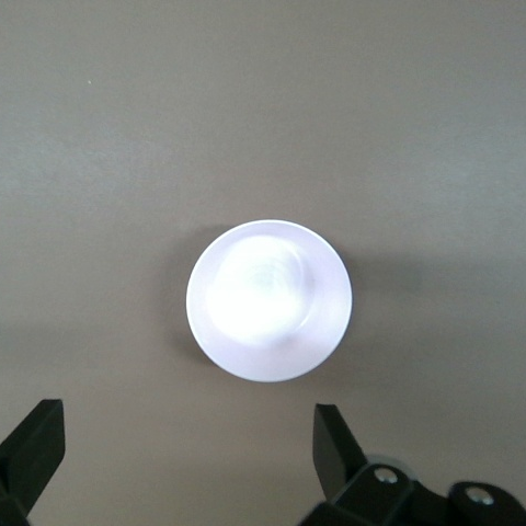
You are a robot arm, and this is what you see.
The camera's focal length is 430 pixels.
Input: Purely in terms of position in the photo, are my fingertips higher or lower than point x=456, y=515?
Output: higher
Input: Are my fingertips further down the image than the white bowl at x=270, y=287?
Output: yes
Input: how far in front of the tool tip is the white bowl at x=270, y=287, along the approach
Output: 7.4 inches
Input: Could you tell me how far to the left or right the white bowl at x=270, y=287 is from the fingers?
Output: 2.1 inches right
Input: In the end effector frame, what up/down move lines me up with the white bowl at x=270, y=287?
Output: 1.2 inches up
